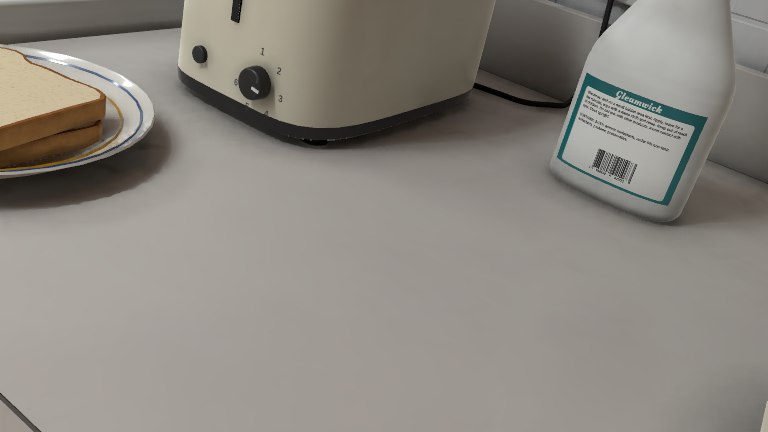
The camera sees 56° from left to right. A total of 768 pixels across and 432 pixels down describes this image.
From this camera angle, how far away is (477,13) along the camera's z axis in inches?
24.26

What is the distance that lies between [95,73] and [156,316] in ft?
0.849

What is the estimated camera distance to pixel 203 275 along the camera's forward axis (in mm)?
363

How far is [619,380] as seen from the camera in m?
0.360

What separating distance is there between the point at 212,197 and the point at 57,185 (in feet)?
0.279

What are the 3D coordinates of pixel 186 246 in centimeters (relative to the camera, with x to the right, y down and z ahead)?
(-10.4, 1.6, 38.3)

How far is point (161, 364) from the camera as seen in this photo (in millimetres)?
303

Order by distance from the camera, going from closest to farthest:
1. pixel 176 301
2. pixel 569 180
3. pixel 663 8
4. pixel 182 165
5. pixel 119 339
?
pixel 119 339 → pixel 176 301 → pixel 182 165 → pixel 663 8 → pixel 569 180

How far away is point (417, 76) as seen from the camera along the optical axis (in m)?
0.578

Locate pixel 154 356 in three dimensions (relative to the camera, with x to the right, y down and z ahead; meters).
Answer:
(-0.097, 0.059, 0.306)

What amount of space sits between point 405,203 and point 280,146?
104 mm

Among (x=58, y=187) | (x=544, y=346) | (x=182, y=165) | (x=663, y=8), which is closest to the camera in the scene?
(x=544, y=346)

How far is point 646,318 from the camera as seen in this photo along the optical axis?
41.8cm

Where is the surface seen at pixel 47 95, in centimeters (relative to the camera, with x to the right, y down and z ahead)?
(-20.2, -7.3, 43.7)

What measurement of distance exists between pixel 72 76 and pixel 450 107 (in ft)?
1.061

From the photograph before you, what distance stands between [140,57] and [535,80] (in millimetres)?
401

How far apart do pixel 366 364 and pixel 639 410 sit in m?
0.131

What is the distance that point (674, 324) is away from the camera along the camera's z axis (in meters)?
0.418

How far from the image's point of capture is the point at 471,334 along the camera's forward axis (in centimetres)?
36.8

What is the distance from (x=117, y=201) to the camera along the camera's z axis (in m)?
0.407

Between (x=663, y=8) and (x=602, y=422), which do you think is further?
(x=663, y=8)

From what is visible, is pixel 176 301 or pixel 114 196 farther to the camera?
pixel 114 196

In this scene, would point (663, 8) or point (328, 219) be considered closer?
point (328, 219)
